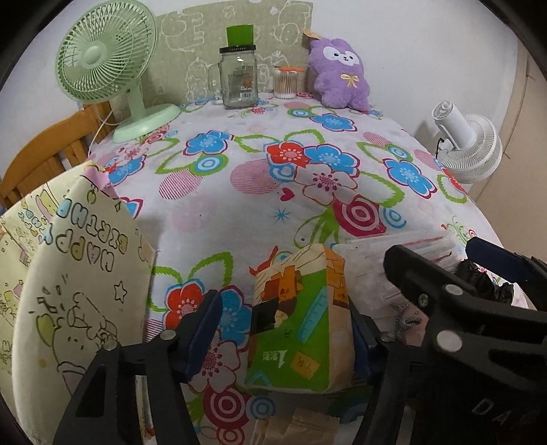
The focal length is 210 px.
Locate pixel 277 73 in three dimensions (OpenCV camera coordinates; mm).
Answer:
(5, -368, 362)

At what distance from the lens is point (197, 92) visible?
42.5 cm

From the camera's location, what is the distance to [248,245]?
0.164 metres

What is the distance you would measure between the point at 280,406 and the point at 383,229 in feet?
0.534

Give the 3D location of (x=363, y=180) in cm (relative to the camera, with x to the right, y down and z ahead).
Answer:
(10.0, -6.6, 21.7)

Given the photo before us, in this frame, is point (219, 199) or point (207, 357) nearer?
point (207, 357)

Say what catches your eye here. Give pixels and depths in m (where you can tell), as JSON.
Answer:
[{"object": "flowered tablecloth", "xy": [239, 205], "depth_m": 0.190}, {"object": "green tissue pack", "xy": [301, 322], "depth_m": 0.090}, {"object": "purple plush", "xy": [342, 75], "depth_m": 0.333}, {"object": "yellow gift bag", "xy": [68, 281]}]

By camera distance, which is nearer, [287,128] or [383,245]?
[383,245]

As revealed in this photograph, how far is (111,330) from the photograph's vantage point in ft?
0.258

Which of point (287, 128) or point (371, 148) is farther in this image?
point (287, 128)

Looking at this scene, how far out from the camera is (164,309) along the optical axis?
0.130 m

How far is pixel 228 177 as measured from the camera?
217mm

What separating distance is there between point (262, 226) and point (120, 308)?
125 mm

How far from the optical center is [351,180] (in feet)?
0.709

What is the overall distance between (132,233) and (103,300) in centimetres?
5.5

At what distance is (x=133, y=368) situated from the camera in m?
0.055

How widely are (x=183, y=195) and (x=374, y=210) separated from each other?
0.194 m

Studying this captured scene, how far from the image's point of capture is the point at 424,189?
216 mm
